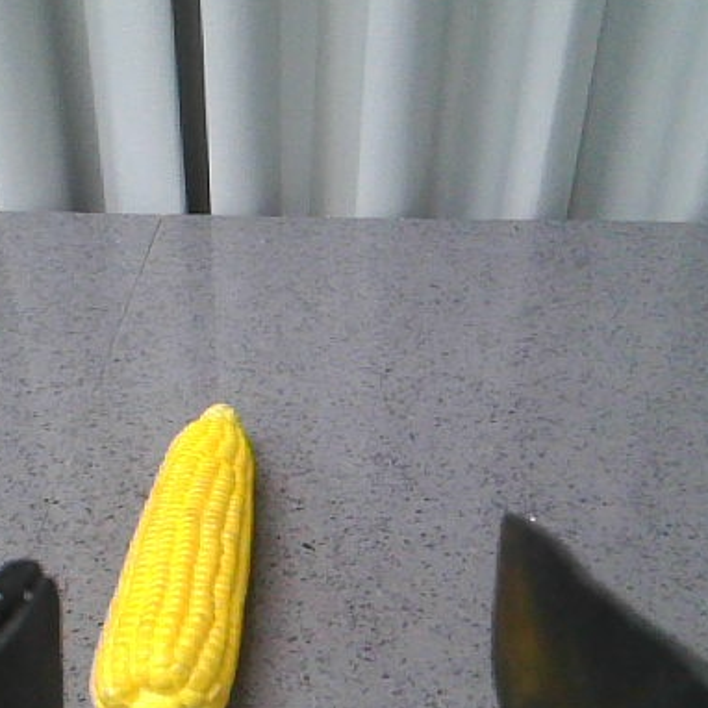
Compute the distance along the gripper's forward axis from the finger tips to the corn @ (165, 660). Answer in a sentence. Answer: In the pointing direction, the distance still to close between the jaws and the corn @ (165, 660) is 153 millimetres.
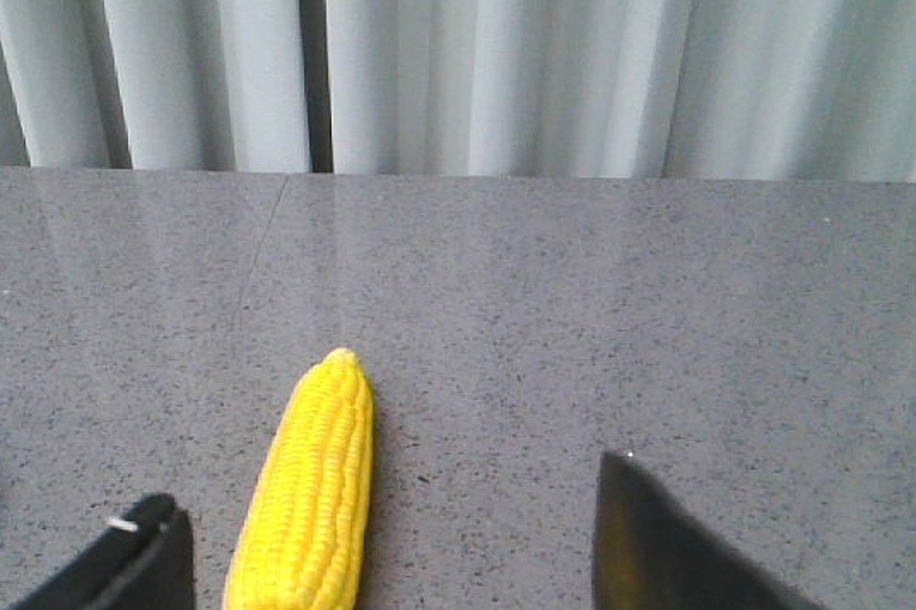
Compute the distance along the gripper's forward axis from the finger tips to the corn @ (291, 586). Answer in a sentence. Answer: In the pointing direction, the distance still to close between the jaws and the corn @ (291, 586) is 152 millimetres.
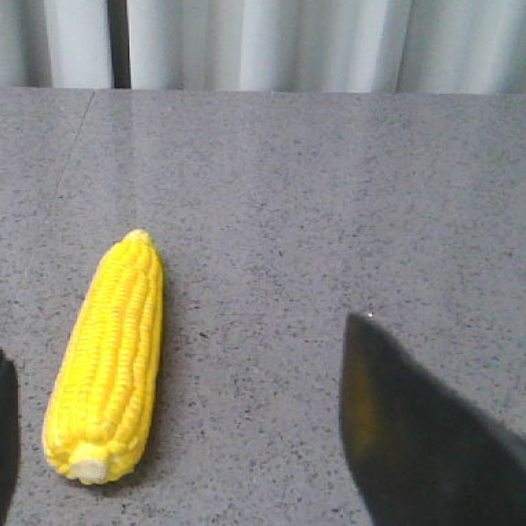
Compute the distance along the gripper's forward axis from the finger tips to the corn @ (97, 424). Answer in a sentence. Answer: In the pointing direction, the distance still to close between the jaws and the corn @ (97, 424) is 153 millimetres.
